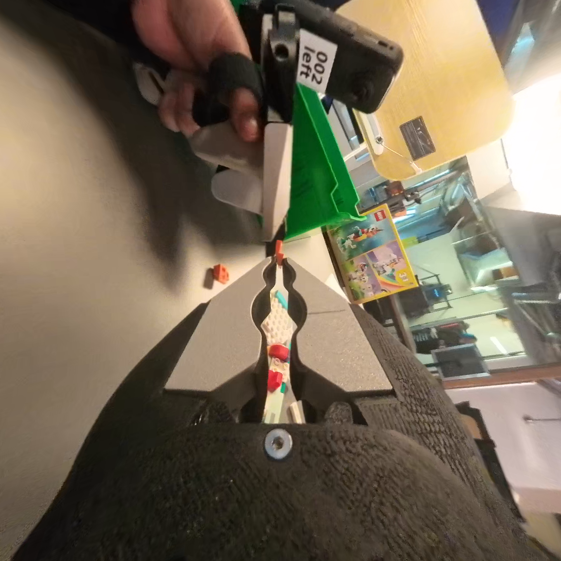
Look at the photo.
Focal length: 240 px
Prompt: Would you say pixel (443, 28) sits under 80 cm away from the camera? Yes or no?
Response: yes

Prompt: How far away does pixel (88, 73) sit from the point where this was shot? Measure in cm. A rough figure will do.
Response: 15 cm

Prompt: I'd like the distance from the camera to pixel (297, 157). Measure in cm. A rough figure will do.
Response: 25 cm

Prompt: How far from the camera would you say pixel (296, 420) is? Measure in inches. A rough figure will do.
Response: 8 in

